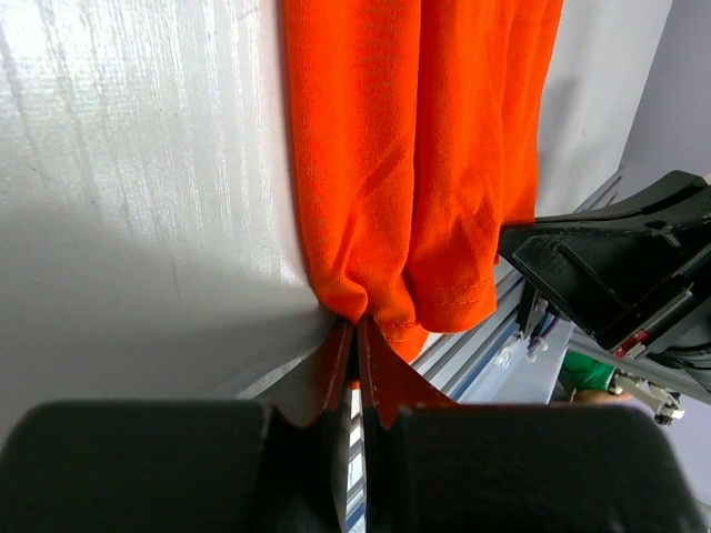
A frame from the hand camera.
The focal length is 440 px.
<question>Range to the spot at (x=414, y=21) (centimetres)? Leave out the unit.</question>
<answer>10.5</answer>
<question>What distance separates the spot at (x=666, y=54) from the camera (centimetres)? Leave out the unit.</question>
<answer>55.5</answer>
<question>I need to know which is nearer the camera, the spot at (x=188, y=269) or the spot at (x=338, y=329).</question>
<answer>spot at (x=188, y=269)</answer>
<question>distance from camera to the spot at (x=234, y=365) (centimetres)? Leave out the unit.</question>
<answer>11.2</answer>
